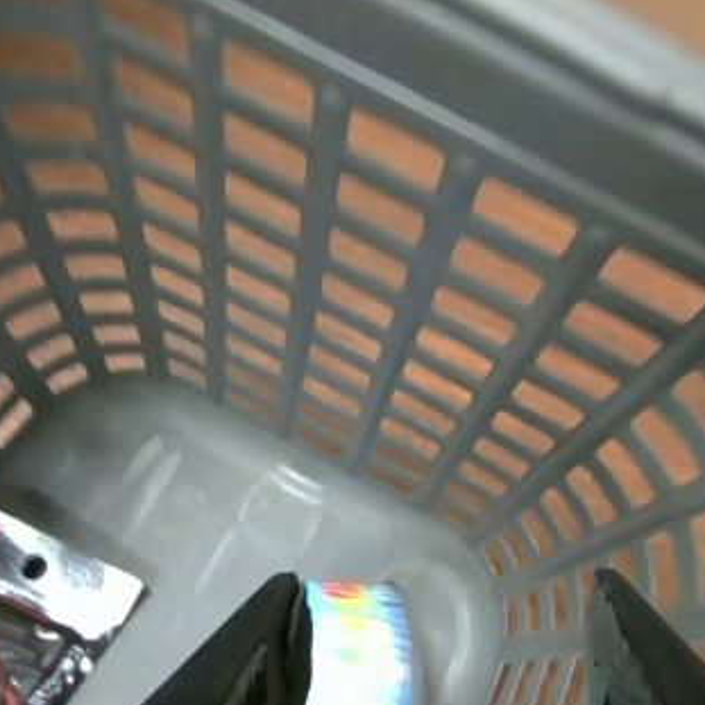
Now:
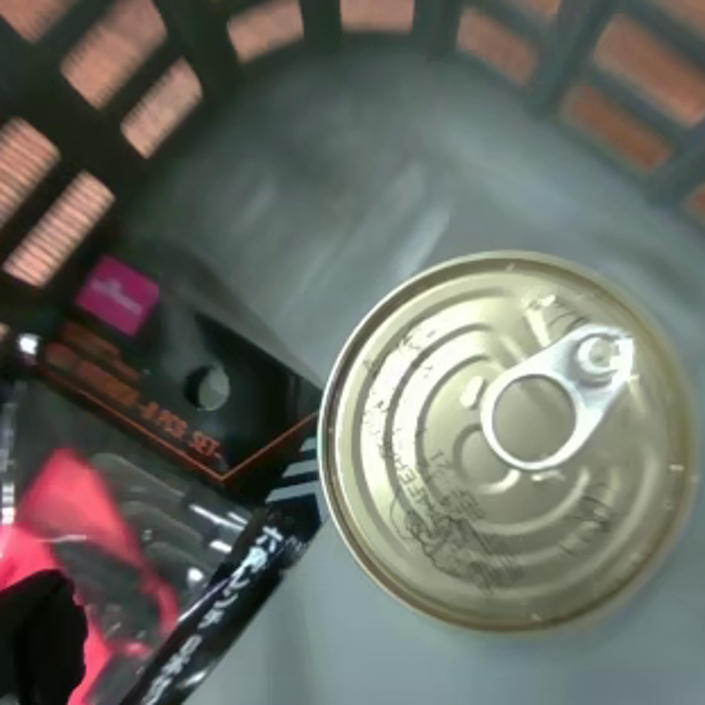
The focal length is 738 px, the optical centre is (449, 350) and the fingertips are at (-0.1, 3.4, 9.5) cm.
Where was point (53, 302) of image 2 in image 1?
out of view
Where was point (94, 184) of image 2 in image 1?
out of view
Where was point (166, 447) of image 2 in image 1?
[14, 604]
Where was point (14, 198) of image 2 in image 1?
out of view
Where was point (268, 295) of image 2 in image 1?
[78, 509]
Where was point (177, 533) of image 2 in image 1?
[21, 655]
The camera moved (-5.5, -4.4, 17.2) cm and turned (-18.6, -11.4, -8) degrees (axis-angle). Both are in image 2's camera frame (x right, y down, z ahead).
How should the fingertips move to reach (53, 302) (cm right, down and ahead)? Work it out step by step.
Same point in image 1: out of view, so can't triangulate
Depth by eye ≈ 16.2 cm
Right of the camera = (x − centre x) × depth ÷ focal length = (53 − 449) × 16.2 ÷ 738 = -8.7 cm
Down from the camera = (y − centre y) × depth ÷ focal length = (302 − 350) × 16.2 ÷ 738 = -1.1 cm
Offset = (right, down, depth) − fingertips = (-8.7, -1.1, 16.2) − (-0.1, 3.4, 9.5) = (-8.6, -4.5, 6.7) cm
Between the fingers? no
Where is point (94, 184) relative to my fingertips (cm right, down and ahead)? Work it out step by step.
Same point in image 1: out of view, so can't triangulate
Depth by eye ≈ 15.2 cm
Right of the camera = (x − centre x) × depth ÷ focal length = (94 − 449) × 15.2 ÷ 738 = -7.3 cm
Down from the camera = (y − centre y) × depth ÷ focal length = (184 − 350) × 15.2 ÷ 738 = -3.4 cm
Offset = (right, down, depth) − fingertips = (-7.3, -3.4, 15.2) − (-0.1, 3.4, 9.5) = (-7.2, -6.8, 5.7) cm
Between the fingers? no
